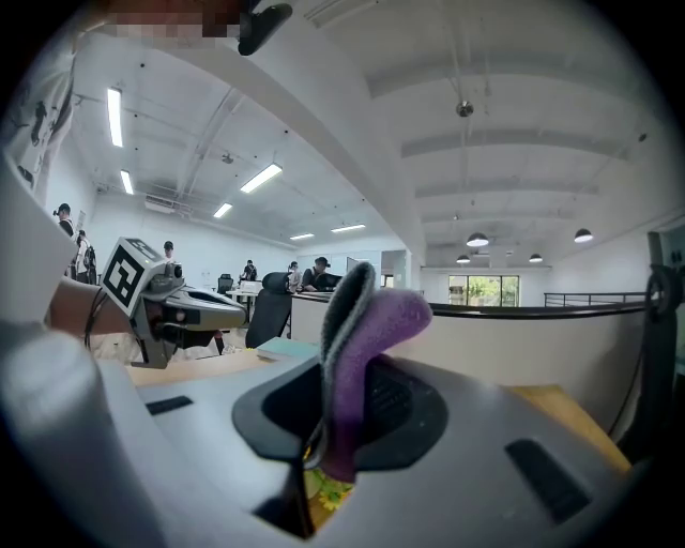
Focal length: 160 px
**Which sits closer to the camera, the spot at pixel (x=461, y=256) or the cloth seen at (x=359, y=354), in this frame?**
cloth seen at (x=359, y=354)

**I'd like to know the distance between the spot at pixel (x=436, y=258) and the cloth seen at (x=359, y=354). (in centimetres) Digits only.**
652.8

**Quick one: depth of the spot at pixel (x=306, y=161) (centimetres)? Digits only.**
292.0

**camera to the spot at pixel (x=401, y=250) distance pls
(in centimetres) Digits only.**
489.2

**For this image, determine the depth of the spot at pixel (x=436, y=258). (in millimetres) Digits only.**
5543

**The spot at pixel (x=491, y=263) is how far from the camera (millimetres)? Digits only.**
4483

